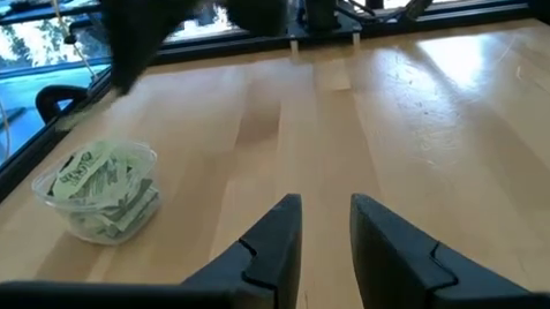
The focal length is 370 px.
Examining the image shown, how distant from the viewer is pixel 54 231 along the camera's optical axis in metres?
0.34

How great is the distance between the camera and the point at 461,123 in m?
0.39

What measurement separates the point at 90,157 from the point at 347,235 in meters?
0.22

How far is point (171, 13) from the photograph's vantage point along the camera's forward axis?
24.1cm

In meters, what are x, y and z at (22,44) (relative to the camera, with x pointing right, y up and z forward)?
(-2.180, 0.952, 3.195)

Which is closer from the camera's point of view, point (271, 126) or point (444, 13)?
point (271, 126)

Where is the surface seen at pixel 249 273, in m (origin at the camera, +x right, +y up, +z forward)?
(-0.004, -0.020, 0.062)

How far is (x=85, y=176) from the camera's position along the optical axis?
30.2 centimetres

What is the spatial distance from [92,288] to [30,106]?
3.45m

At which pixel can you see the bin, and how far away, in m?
[100, 189], 0.296 m

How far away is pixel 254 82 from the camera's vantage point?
0.56 m

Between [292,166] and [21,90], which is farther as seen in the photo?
[21,90]

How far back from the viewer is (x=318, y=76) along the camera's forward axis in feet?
1.78

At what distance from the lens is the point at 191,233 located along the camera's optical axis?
12.27 inches

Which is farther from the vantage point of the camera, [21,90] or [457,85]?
[21,90]

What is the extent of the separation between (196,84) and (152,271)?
0.36 m

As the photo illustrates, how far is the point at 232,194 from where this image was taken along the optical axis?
34.8 centimetres

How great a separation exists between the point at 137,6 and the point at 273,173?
19.2 centimetres
